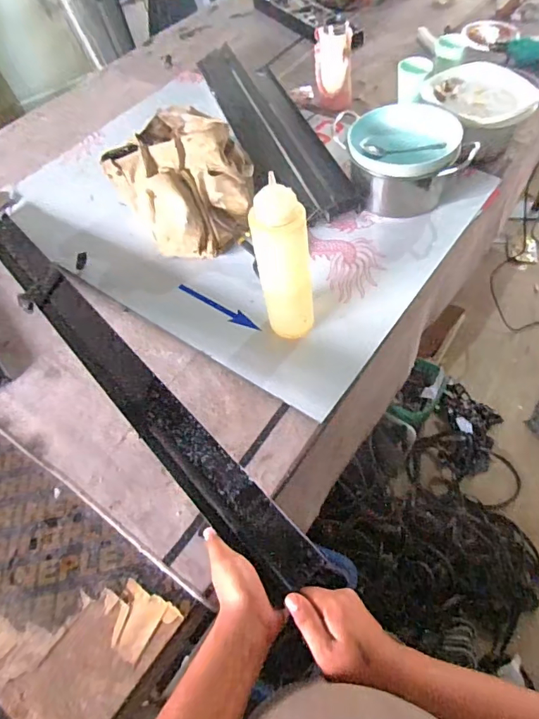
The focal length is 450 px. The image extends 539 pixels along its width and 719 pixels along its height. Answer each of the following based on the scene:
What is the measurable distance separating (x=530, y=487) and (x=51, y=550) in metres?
1.396

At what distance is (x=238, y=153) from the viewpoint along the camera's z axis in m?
0.929

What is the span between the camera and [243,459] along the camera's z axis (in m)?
0.688

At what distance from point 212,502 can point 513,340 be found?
1.583 m

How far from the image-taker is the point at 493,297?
1.762 m

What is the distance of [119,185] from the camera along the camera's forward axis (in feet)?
3.255

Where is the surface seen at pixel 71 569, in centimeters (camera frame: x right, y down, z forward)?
(-26.5, 29.0, 63.4)

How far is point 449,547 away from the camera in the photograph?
1.205 metres

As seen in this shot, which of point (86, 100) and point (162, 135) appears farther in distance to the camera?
point (86, 100)

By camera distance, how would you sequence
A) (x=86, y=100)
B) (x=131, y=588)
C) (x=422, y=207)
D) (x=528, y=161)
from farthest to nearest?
(x=86, y=100), (x=528, y=161), (x=422, y=207), (x=131, y=588)

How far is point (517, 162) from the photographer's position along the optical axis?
1.099 m

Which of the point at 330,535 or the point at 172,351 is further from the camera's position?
the point at 330,535

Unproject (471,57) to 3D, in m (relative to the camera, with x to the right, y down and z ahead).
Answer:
(0.550, -0.799, 1.221)

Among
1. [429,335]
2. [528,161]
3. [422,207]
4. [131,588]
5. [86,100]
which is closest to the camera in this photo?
[131,588]

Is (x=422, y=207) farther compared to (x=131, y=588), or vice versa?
(x=422, y=207)

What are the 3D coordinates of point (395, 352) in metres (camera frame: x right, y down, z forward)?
(0.247, -0.010, 0.846)

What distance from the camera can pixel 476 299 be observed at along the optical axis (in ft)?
5.762

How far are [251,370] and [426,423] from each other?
911mm

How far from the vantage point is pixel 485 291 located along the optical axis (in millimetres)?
1752

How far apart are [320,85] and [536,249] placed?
1272mm

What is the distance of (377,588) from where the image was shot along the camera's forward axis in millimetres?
1195

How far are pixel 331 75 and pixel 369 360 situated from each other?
0.807 metres

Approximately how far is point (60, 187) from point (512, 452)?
1.528 metres
